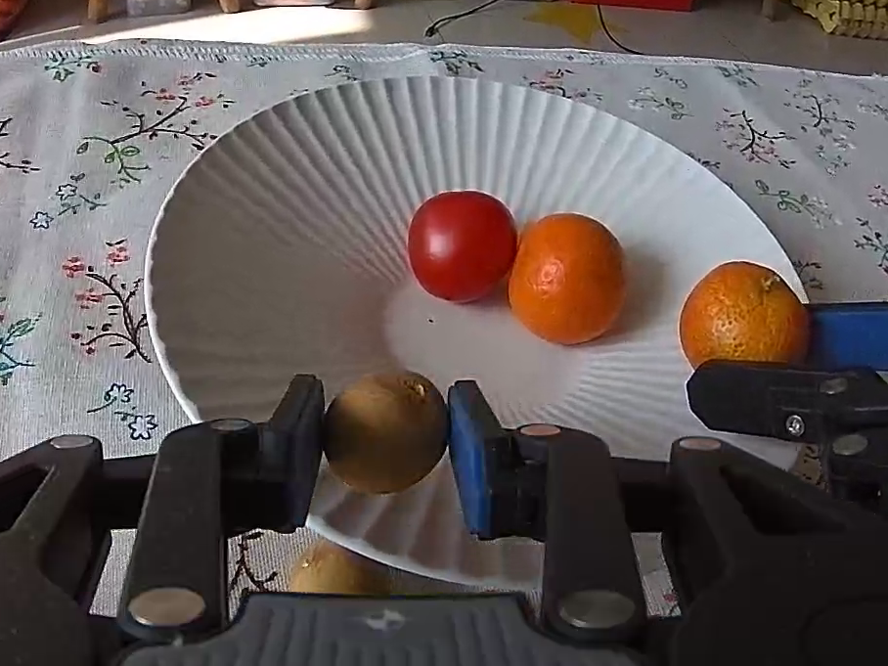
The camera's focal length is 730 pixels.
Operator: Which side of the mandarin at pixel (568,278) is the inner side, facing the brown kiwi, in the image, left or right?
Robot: Left
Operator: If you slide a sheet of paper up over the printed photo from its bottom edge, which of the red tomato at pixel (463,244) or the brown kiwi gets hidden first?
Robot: The brown kiwi
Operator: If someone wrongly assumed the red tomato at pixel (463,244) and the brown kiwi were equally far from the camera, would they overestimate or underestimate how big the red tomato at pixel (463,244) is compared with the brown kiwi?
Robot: Underestimate
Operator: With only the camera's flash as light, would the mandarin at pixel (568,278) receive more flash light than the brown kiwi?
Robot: No
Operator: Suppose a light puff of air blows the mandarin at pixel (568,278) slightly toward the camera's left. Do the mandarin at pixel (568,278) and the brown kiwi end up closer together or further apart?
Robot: Closer together
